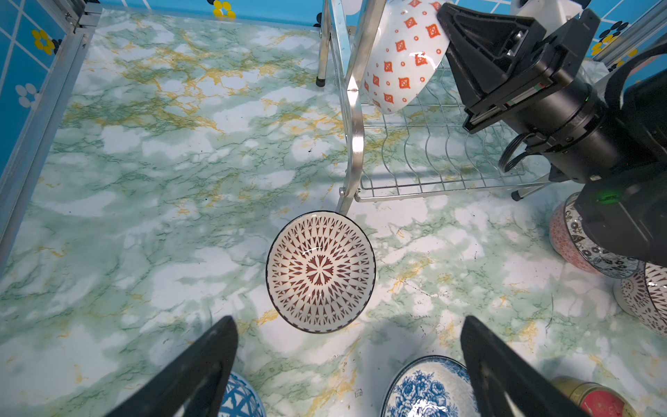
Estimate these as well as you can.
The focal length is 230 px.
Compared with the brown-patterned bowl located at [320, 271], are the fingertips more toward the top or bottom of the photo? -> Bottom
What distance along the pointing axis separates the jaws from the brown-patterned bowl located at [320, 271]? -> Around 15.5 centimetres
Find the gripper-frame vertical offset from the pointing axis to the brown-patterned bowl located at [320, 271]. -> Down by 11.8 centimetres
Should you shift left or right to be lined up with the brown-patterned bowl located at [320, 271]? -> Left
